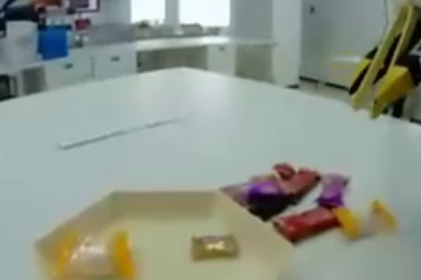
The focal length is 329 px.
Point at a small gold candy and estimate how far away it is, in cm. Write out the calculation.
Location: (212, 248)
Opposite edges: (190, 248), (238, 245)
Size in the image = sqrt((238 - 190)^2 + (248 - 245)^2) = 48 px
True size: about 4.5 cm
Distance = focal length * true size / size in the image = 329 * 4.5 / 48 = 30.8 cm
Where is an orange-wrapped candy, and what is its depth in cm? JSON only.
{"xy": [89, 256], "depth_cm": 26.7}
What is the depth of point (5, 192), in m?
0.421
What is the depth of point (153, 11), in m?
5.560
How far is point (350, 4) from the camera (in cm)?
396.0
